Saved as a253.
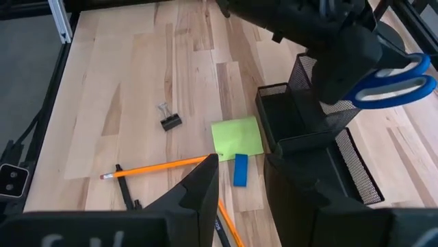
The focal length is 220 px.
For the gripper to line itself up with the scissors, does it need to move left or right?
Right.
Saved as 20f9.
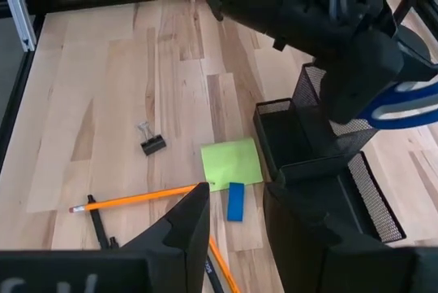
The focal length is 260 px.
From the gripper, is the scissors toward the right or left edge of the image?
Right.
